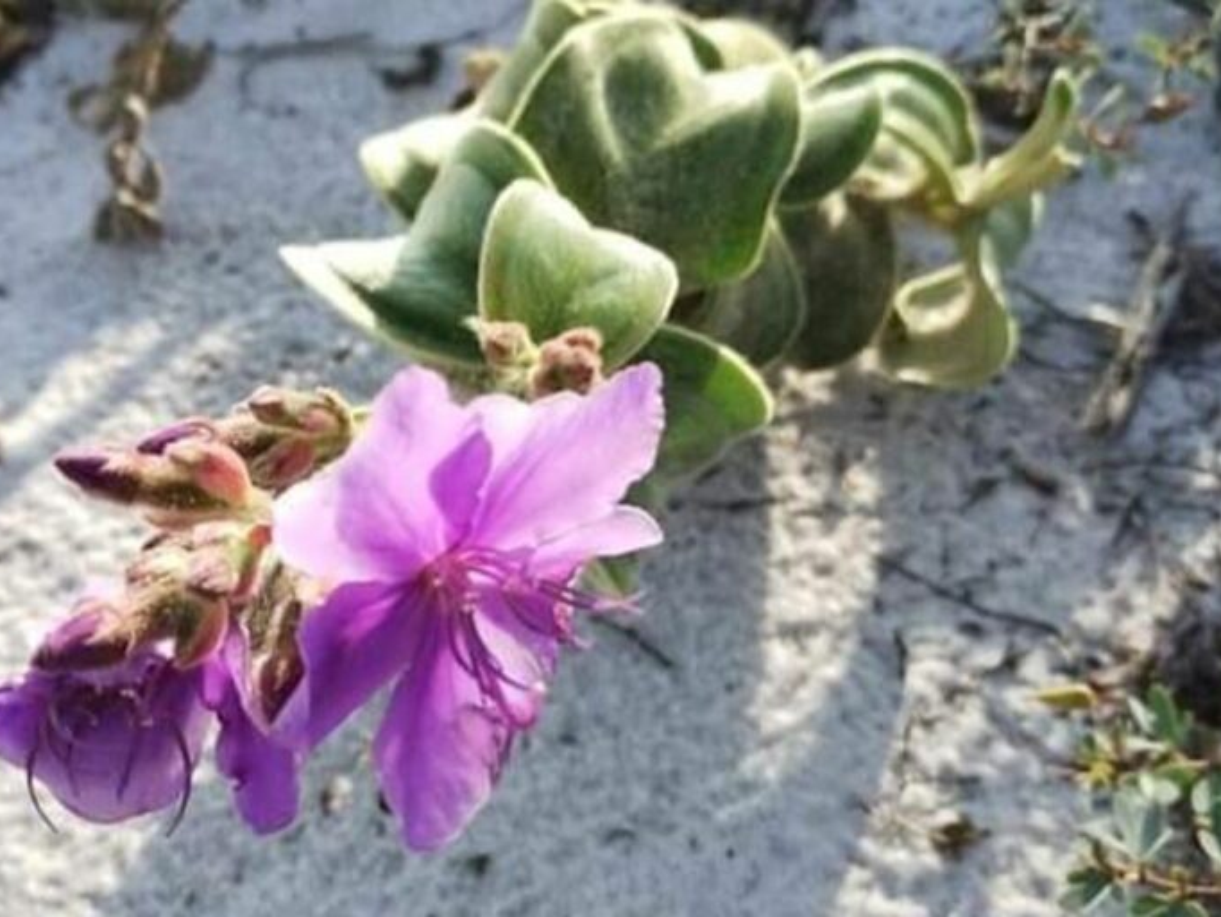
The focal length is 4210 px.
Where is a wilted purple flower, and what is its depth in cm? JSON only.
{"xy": [459, 575], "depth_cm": 46.2}
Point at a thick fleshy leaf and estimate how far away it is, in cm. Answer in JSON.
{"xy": [665, 140], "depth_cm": 57.7}
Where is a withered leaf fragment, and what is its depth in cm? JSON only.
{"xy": [142, 79], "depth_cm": 67.6}
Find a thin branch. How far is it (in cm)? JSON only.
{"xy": [1137, 334], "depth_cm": 63.7}
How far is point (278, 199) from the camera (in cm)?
66.8
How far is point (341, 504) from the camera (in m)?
0.441
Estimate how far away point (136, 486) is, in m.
0.470
